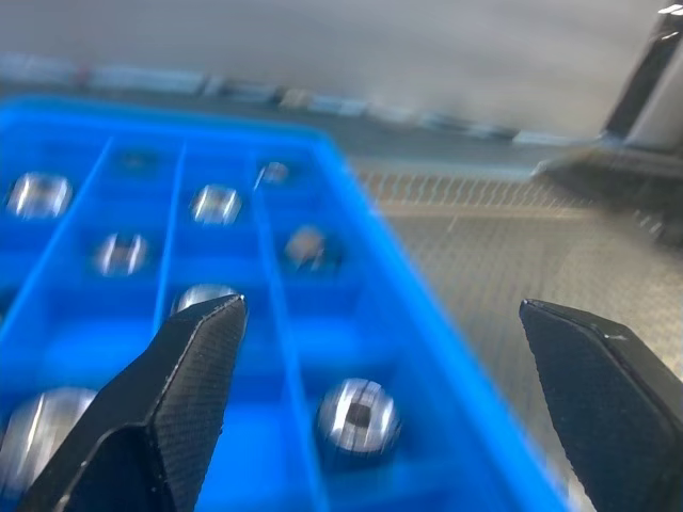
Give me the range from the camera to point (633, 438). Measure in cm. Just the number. 6.6
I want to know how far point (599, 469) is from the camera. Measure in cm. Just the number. 7.3
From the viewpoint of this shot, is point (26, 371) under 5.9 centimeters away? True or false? False
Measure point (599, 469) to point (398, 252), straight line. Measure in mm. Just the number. 150
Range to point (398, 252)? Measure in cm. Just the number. 21.6
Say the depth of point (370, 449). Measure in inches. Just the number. 5.4
